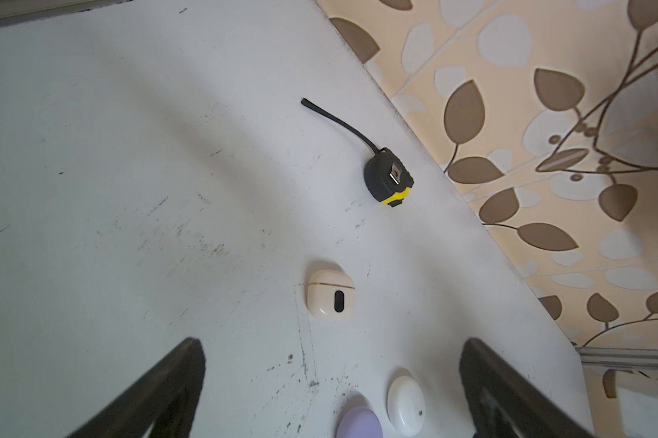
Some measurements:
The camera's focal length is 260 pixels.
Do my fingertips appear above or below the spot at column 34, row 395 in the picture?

above

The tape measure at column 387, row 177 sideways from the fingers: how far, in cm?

right by 7.5 cm

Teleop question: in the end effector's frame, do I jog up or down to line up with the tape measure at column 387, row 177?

down

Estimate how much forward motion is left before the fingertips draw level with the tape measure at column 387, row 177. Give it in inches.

10.8 in

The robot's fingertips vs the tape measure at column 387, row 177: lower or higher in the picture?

lower

